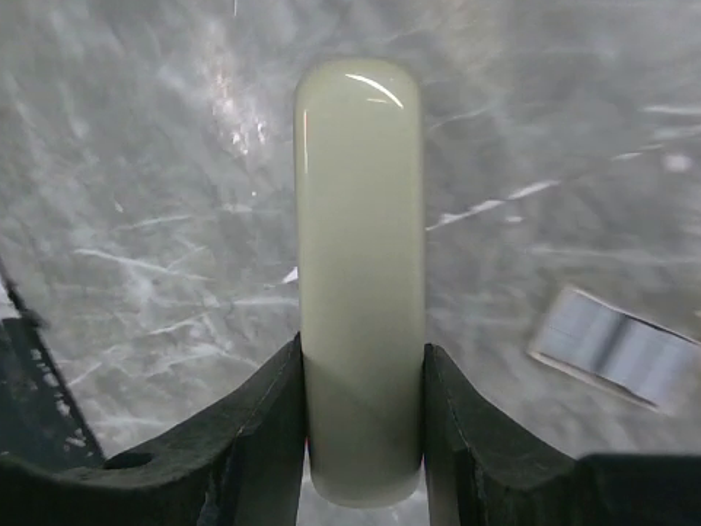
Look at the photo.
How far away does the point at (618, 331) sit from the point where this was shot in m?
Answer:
0.207 metres, roughly.
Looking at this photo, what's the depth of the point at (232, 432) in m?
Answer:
That's 0.089 metres.
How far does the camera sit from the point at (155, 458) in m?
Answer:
Roughly 0.077 metres.
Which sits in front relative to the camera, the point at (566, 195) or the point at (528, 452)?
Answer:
That's the point at (528, 452).
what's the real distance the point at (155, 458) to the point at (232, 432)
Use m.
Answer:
Roughly 0.014 metres in a straight line.
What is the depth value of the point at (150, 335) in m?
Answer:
Its depth is about 0.234 metres.
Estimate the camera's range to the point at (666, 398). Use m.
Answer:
The depth is 0.207 metres.
